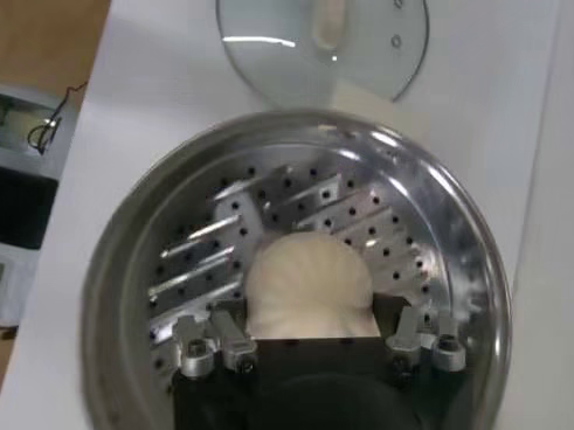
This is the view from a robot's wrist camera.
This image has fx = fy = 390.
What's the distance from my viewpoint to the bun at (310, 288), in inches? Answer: 8.9 in
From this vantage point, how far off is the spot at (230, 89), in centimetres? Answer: 49.3 cm
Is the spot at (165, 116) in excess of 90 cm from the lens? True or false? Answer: False
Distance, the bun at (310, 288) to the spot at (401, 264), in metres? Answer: 0.143 m
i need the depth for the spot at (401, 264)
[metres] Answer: 0.338 m
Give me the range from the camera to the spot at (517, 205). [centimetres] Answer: 51.6 cm
